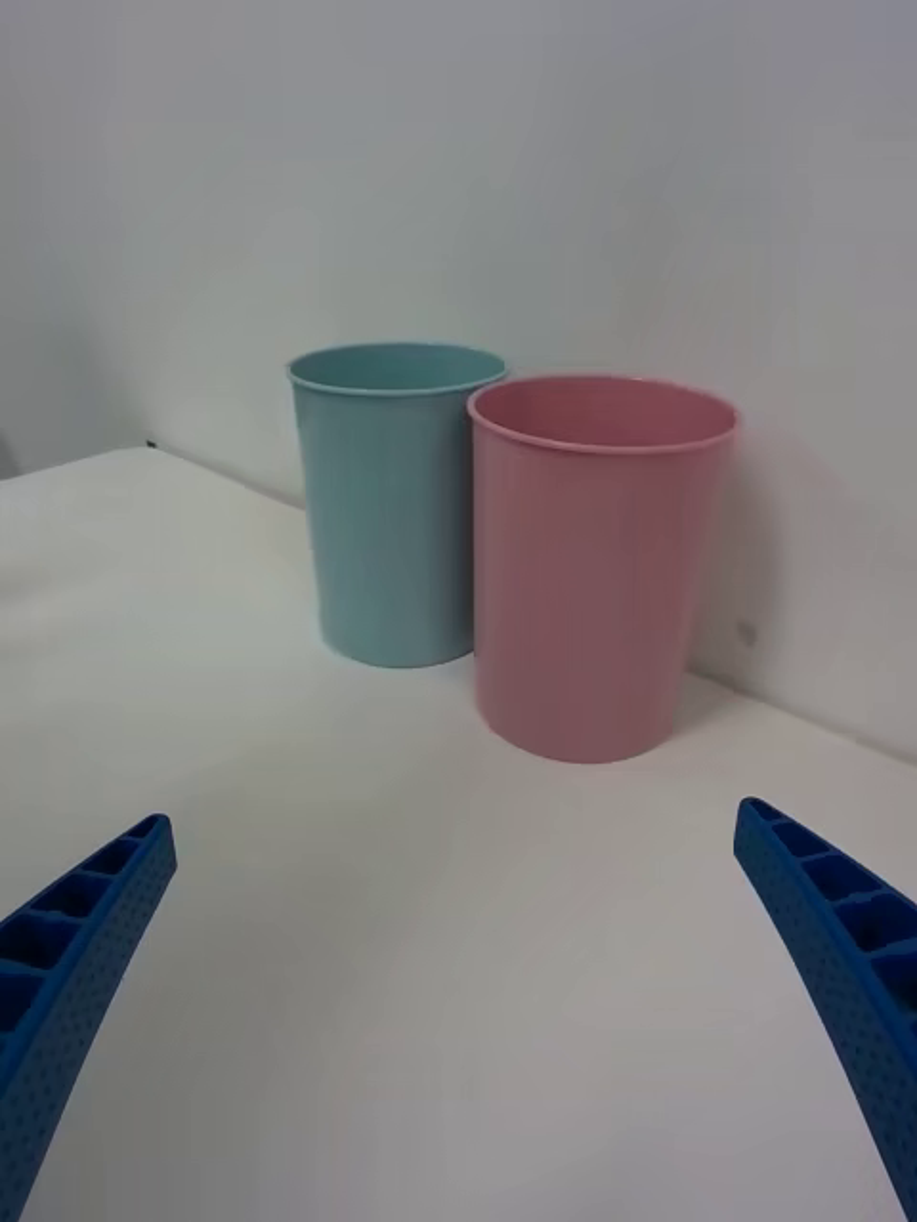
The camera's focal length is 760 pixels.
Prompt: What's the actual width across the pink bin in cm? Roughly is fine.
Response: 14 cm

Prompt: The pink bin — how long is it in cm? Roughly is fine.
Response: 26 cm

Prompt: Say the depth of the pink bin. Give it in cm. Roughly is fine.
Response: 41 cm

